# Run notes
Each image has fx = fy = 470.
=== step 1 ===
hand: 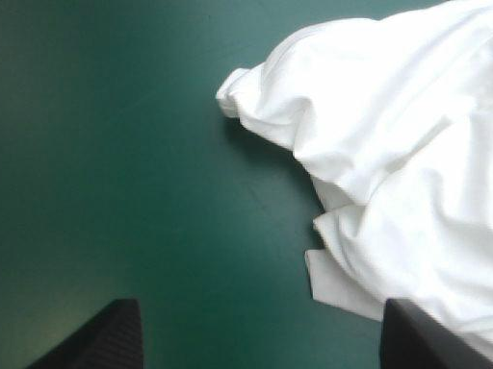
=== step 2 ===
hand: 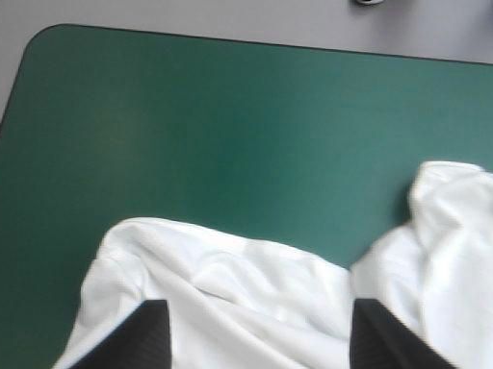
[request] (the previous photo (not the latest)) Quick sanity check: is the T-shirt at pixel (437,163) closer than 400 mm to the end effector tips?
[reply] Yes
